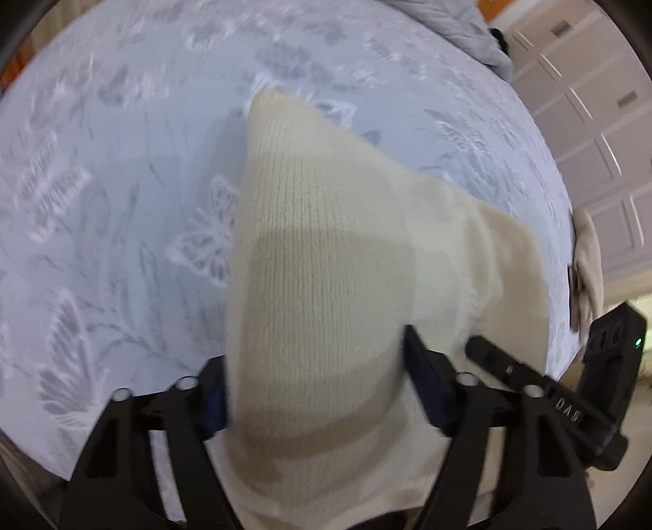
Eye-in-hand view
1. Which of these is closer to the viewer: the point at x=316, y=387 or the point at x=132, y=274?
point at x=316, y=387
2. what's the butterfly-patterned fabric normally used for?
it's normally used to cover a bed and keep it warm or looking neat.
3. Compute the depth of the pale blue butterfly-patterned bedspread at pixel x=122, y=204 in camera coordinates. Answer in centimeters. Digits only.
13.5
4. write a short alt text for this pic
a black gripper reaches over a cream knitted item lying on a bed.
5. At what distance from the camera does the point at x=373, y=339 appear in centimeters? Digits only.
9.9
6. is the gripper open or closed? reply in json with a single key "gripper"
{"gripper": "open"}
